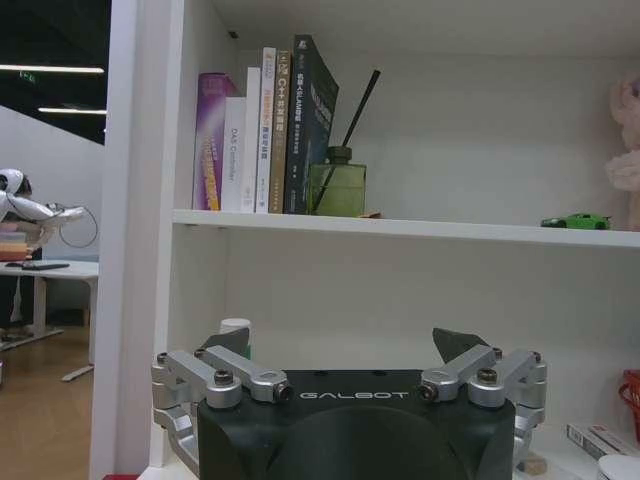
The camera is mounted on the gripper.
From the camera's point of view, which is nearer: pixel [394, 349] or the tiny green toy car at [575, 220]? The tiny green toy car at [575, 220]
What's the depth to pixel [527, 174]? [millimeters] Roughly 710 millimeters
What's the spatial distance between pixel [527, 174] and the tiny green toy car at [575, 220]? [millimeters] Roughly 230 millimeters
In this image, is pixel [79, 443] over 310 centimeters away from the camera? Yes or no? No
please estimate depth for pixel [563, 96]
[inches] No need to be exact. Roughly 28 inches
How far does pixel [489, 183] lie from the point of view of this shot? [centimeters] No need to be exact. Roughly 72 centimeters
